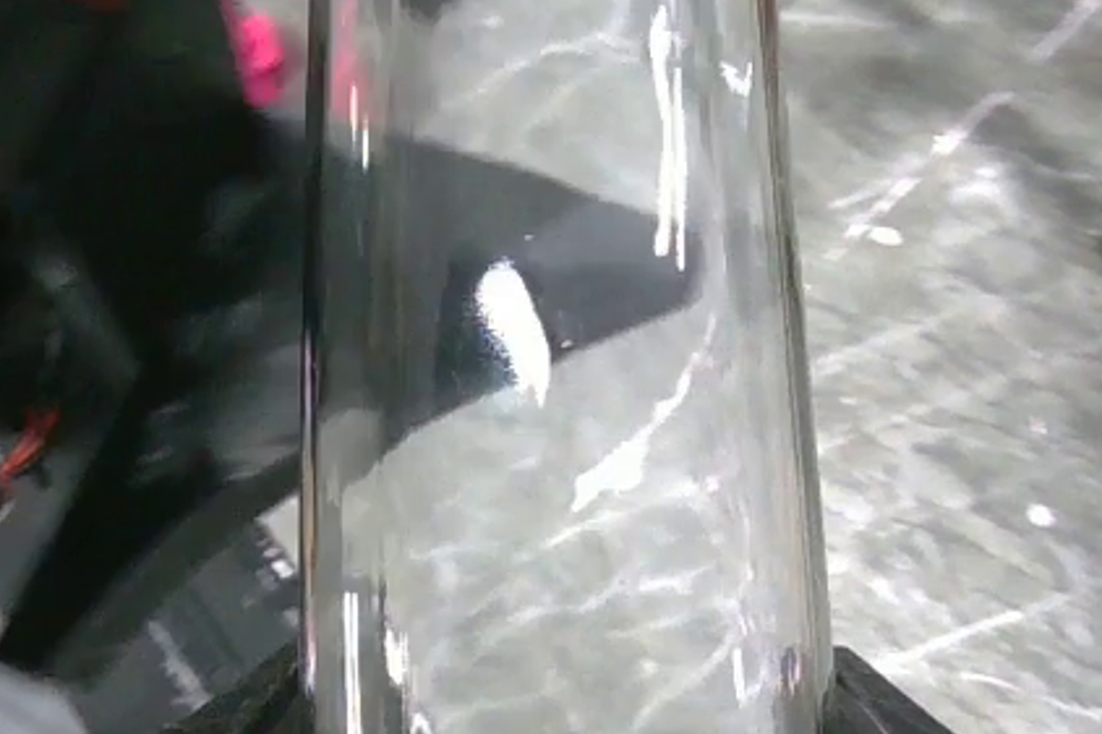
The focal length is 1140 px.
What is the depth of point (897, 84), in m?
0.408
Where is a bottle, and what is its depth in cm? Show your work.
Location: (567, 656)
Endpoints: (304, 537), (818, 522)
Apparent size = √((818 - 304)² + (537 - 522)²) = 514 px
True size ≈ 6.0 cm
Depth = focal length × true size / apparent size = 1140 × 6.0 / 514 = 13.3 cm
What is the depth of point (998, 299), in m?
0.387
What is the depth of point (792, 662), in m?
0.131
